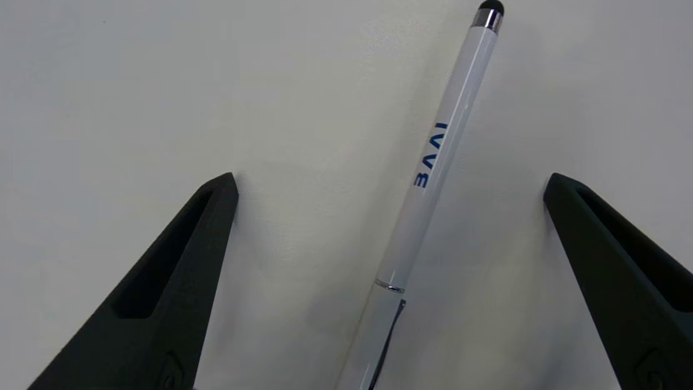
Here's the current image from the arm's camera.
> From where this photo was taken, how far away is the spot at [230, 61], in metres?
0.114 metres
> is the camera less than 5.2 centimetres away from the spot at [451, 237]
No
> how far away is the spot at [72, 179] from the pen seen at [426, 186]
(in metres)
0.098 metres
